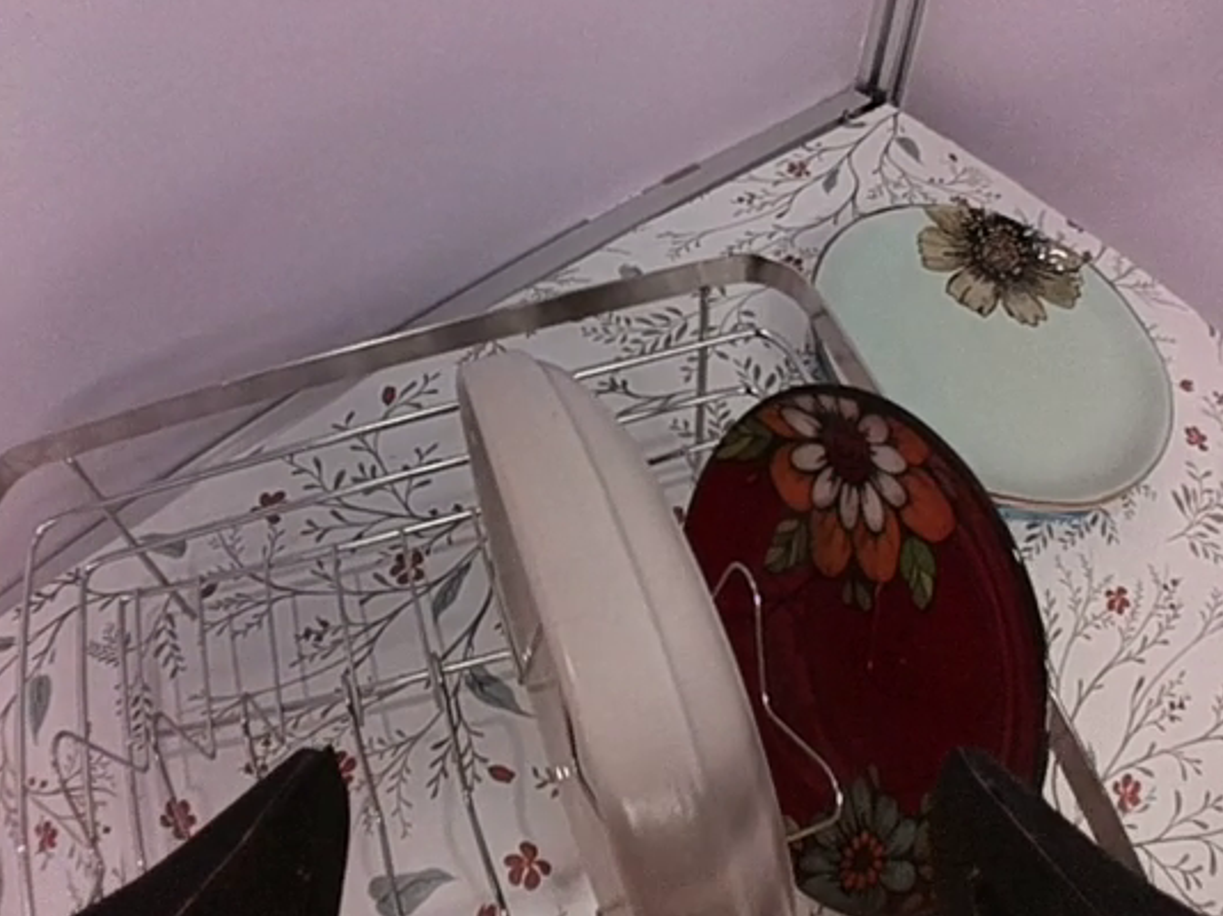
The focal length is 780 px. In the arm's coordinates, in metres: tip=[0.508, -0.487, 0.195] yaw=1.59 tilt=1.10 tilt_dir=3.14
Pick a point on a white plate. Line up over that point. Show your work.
White plate: at (630, 676)
Where the gripper would land: (638, 796)
Gap right in the picture: about -0.001 m
Gap up in the picture: about 0.016 m
Picture right, in the arm's axes = (cos(yaw), sin(yaw)) = (cos(1.59), sin(1.59)) = (-0.019, 1.000)
Picture up, in the arm's axes = (-sin(yaw), cos(yaw)) = (-1.000, -0.019)
Move = gap right * picture right + gap up * picture up = -0.001 * (-0.019, 1.000) + 0.016 * (-1.000, -0.019) = (-0.016, -0.001) m
Goal = tip + move = (0.508, -0.487) + (-0.016, -0.001) = (0.492, -0.488) m
Distance to move = sqrt((-0.016)^2 + (-0.001)^2) = 0.016 m
Lined up to begin with (within 0.02 m)? 0.016 < 0.02, so yes
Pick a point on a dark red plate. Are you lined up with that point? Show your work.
Dark red plate: at (905, 635)
Where the gripper would land: (638, 796)
Gap right in the picture: about 0.073 m
Gap up in the picture: about 0.052 m
Picture right, in the arm's axes = (cos(yaw), sin(yaw)) = (cos(1.59), sin(1.59)) = (-0.019, 1.000)
Picture up, in the arm's axes = (-sin(yaw), cos(yaw)) = (-1.000, -0.019)
Move = gap right * picture right + gap up * picture up = 0.073 * (-0.019, 1.000) + 0.052 * (-1.000, -0.019) = (-0.053, 0.072) m
Goal = tip + move = (0.508, -0.487) + (-0.053, 0.072) = (0.455, -0.415) m
Distance to move = sqrt((-0.053)^2 + 0.072^2) = 0.089 m
Lined up (within 0.02 m)? 0.089 >= 0.02, so no
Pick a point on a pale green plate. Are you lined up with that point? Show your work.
Pale green plate: at (1052, 406)
Where the gripper would land: (638, 796)
Gap right in the picture: about 0.210 m
Gap up in the picture: about 0.193 m
Picture right, in the arm's axes = (cos(yaw), sin(yaw)) = (cos(1.59), sin(1.59)) = (-0.019, 1.000)
Picture up, in the arm's axes = (-sin(yaw), cos(yaw)) = (-1.000, -0.019)
Move = gap right * picture right + gap up * picture up = 0.210 * (-0.019, 1.000) + 0.193 * (-1.000, -0.019) = (-0.197, 0.206) m
Goal = tip + move = (0.508, -0.487) + (-0.197, 0.206) = (0.311, -0.281) m
Distance to move = sqrt((-0.197)^2 + 0.206^2) = 0.285 m
Lined up (within 0.02 m)? 0.285 >= 0.02, so no
